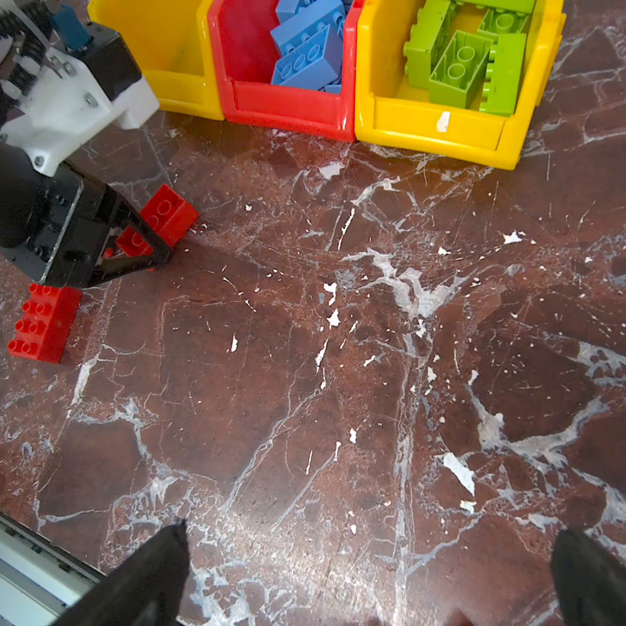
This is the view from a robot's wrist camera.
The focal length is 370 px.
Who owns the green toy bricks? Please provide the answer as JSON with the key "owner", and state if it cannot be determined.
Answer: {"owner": "cannot be determined from the photo"}
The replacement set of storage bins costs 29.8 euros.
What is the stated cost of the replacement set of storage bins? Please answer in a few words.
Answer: 29.8 euros
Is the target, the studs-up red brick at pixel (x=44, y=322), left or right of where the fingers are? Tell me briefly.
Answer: Relative to the gripper, the studs-up red brick at pixel (x=44, y=322) is on the left.
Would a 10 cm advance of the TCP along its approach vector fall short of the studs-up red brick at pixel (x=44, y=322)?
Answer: yes
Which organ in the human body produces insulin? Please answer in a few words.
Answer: The pancreas
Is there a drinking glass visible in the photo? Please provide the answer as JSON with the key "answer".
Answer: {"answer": "no"}
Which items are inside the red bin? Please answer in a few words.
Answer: Blue toy bricks
